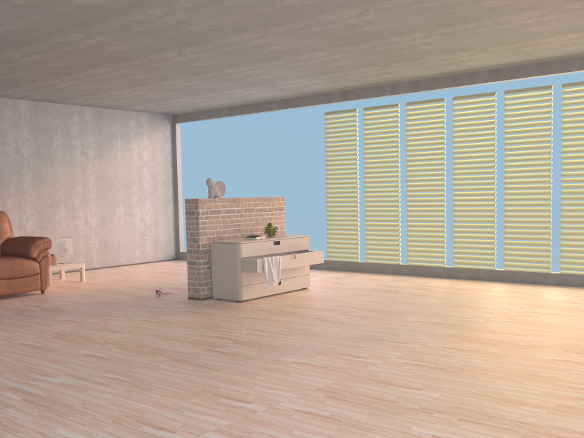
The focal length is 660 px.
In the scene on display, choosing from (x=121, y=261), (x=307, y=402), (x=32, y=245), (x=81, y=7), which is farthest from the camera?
(x=121, y=261)

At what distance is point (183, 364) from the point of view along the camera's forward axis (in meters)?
4.19

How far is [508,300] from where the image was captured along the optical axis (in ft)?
21.1

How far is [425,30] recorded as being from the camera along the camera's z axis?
5.79m

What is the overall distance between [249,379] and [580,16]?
4.02 m

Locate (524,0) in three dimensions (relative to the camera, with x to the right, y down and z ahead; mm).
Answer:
(1716, -1613, 4948)

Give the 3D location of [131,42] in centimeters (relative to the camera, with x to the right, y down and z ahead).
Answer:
(-144, -158, 595)

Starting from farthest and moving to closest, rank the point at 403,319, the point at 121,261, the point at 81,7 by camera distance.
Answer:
the point at 121,261 → the point at 403,319 → the point at 81,7

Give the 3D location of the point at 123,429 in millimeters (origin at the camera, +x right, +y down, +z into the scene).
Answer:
(-785, 980, 3015)

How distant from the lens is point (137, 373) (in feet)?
13.1

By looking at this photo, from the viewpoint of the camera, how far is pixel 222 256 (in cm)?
672

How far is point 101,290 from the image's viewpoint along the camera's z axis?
25.3 ft

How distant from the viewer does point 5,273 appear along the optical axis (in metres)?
7.09

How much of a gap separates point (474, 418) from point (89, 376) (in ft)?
7.40

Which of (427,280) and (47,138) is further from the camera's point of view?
(47,138)

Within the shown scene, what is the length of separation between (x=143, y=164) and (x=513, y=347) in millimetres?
7631

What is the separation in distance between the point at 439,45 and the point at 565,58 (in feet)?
5.54

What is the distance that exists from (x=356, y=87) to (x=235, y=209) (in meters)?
2.67

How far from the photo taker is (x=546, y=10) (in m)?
5.25

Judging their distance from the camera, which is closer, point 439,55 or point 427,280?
point 439,55

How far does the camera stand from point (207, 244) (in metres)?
6.86

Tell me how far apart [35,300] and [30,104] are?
11.3 feet

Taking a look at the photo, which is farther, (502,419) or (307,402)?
(307,402)
